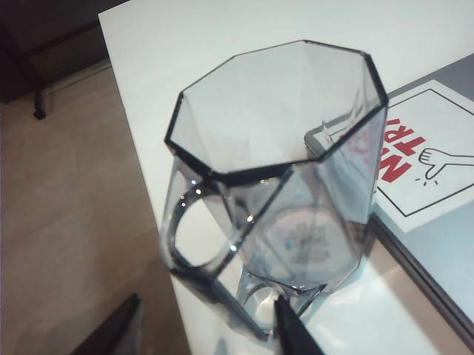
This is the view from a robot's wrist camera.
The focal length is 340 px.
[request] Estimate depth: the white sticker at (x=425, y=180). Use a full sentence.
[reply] The camera sees the white sticker at (x=425, y=180) at a depth of 178 mm.
